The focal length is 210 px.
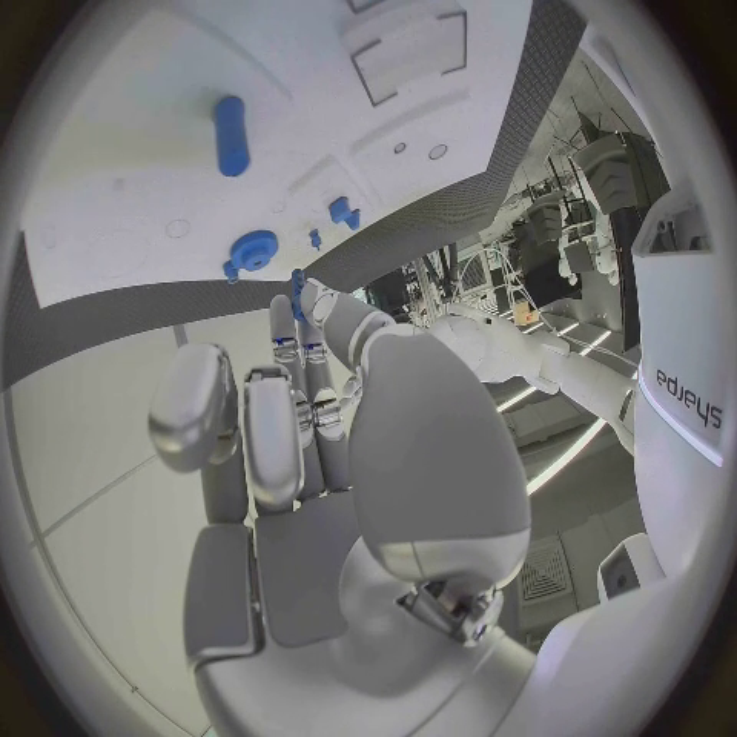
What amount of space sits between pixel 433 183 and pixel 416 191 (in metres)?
0.03

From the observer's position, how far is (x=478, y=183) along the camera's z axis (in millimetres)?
259

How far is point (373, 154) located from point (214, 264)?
219 mm

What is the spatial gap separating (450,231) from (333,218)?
38.4cm

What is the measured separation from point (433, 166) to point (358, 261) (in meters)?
0.29

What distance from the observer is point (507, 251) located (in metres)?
2.24

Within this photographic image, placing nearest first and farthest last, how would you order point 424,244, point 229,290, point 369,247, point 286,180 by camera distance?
point 286,180 < point 229,290 < point 369,247 < point 424,244

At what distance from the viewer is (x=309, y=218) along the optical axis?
0.23 metres

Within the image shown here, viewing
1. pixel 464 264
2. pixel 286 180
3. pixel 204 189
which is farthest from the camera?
pixel 464 264

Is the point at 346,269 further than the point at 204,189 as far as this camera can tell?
Yes

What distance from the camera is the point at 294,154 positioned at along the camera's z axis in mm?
128

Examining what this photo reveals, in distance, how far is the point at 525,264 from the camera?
1896 mm

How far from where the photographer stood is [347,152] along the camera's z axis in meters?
0.15

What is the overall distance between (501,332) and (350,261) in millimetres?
339

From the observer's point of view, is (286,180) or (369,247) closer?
(286,180)

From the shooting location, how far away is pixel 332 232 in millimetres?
286

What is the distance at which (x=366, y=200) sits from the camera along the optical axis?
232 mm

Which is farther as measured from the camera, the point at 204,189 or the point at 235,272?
the point at 235,272

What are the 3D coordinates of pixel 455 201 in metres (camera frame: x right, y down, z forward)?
(0.170, -0.241, 0.308)

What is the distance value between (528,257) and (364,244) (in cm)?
255.5

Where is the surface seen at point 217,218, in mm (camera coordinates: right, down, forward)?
(-138, -114, 150)

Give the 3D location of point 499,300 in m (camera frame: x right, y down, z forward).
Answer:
(2.118, -0.826, 2.704)

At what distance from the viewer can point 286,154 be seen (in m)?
0.12
